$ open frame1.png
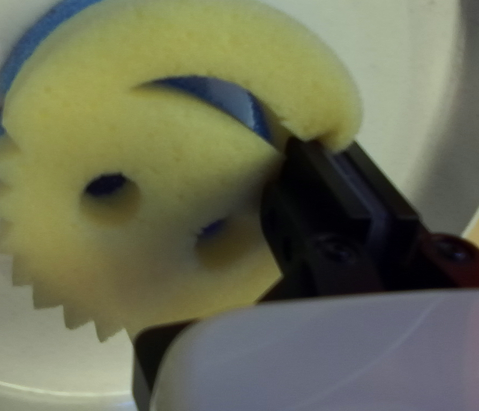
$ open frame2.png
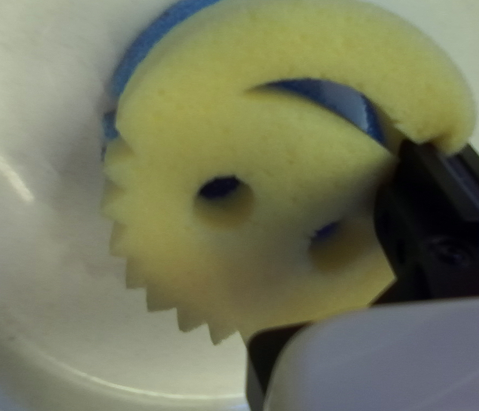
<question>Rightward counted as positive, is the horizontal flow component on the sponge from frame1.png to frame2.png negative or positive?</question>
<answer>positive</answer>
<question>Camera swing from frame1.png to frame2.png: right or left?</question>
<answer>left</answer>
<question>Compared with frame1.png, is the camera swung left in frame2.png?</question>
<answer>yes</answer>
